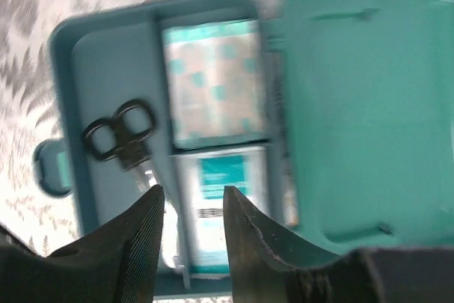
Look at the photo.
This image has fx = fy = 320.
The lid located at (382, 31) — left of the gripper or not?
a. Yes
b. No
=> b.
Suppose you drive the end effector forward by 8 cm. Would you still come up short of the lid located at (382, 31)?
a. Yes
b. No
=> a.
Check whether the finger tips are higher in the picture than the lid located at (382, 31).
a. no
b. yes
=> a.
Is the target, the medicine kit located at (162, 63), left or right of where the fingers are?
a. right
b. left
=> b.
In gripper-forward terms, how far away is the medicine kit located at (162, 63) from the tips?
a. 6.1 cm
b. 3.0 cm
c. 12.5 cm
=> c.
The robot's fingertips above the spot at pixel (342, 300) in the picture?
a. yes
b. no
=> a.
